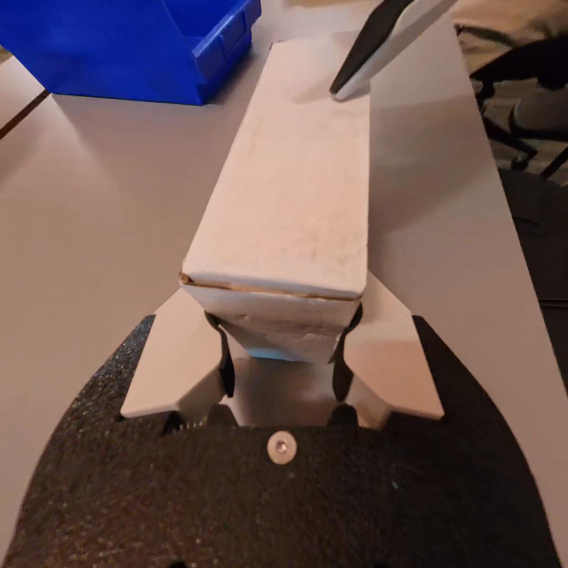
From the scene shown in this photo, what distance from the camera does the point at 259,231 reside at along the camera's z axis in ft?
0.232

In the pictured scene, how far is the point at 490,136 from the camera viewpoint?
1.126 metres

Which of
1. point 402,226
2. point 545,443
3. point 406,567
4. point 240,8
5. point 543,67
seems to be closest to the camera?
point 406,567

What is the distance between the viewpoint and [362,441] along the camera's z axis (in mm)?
51

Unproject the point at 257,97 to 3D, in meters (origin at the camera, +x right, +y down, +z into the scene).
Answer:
(-0.011, -0.080, 0.103)

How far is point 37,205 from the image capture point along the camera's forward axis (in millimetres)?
249

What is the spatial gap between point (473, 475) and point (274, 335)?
7.1cm

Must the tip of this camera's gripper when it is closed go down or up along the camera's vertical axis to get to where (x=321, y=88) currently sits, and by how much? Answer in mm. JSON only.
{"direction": "up", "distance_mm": 69}

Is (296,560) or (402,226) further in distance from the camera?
(402,226)

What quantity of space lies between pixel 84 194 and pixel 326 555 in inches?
13.10

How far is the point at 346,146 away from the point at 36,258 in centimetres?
28.1

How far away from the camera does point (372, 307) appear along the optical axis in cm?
9.5

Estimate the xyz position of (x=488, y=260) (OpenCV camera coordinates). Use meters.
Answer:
(0.152, -0.018, 0.176)

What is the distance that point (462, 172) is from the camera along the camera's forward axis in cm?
21.7

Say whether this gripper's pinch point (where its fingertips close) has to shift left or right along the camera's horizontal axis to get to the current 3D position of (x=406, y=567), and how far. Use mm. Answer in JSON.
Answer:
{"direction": "right", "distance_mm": 19}

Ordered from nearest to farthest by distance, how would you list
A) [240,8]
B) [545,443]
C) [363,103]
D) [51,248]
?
[363,103] < [545,443] < [51,248] < [240,8]

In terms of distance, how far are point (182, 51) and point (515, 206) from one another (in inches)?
15.33

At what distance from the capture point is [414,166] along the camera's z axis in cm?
22.6

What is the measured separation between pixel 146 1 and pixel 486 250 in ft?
1.213

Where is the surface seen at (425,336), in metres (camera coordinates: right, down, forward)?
(0.049, 0.018, 0.082)

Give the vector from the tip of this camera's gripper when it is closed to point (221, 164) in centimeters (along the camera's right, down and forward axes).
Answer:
(-6.6, -11.2, 10.0)

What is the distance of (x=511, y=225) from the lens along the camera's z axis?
0.615ft

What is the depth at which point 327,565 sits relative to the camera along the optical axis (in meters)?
0.037

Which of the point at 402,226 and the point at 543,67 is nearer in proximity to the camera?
the point at 402,226

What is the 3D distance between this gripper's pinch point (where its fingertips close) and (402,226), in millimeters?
113

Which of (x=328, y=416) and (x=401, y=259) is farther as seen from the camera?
(x=401, y=259)

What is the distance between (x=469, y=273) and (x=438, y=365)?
0.138 metres
